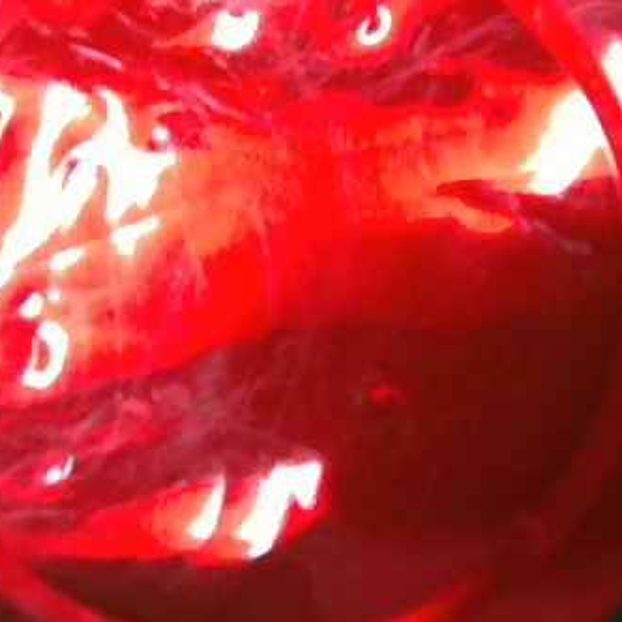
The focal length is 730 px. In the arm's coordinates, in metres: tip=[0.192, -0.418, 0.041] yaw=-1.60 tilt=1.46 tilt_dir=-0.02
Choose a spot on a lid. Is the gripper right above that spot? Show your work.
Lid: at (330, 59)
Spot straight below the gripper: (381, 397)
Gap right in the picture ≈ 0.012 m (measured parallel to the ground, though from here the point appears left of the landing spot)
Gap up in the picture ≈ -0.027 m (measured parallel to the ground, though from here the point appears above the landing spot)
Picture right, in the arm's axes = (cos(yaw), sin(yaw)) = (cos(-1.60), sin(-1.60)) = (-0.029, -1.000)
Picture up, in the arm's axes = (-sin(yaw), cos(yaw)) = (1.000, -0.029)
Move = gap right × picture right + gap up × picture up = 0.012 × (-0.029, -1.000) + (-0.027) × (1.000, -0.029) = (-0.027, -0.011) m
New position = tip + move = (0.192, -0.418) + (-0.027, -0.011) = (0.165, -0.429) m
Distance to move = √((-0.027)² + (-0.011)²) = 0.029 m
Lined up (within 0.02 m)? 0.029 ≥ 0.02, so no
